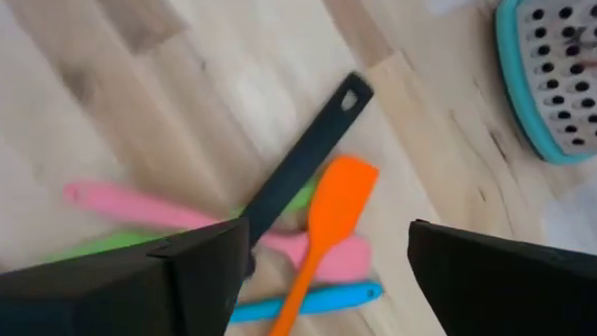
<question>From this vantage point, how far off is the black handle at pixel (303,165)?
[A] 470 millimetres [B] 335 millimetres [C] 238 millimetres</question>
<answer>[C]</answer>
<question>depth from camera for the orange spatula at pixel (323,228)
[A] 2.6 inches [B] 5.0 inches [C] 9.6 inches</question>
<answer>[C]</answer>
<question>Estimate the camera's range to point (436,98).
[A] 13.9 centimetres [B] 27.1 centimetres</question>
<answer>[B]</answer>
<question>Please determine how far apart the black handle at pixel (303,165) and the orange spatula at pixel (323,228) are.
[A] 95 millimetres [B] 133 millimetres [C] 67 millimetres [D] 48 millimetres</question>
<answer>[D]</answer>
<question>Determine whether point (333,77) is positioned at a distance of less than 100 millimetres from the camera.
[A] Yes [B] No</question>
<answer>[B]</answer>
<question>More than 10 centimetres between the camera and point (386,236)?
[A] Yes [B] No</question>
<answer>[A]</answer>
